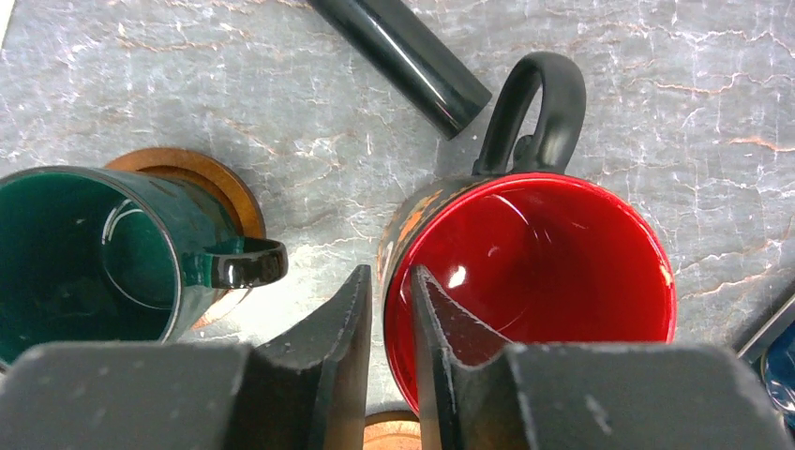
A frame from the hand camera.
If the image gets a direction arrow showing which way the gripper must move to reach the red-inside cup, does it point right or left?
Right.

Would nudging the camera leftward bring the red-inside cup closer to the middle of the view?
No.

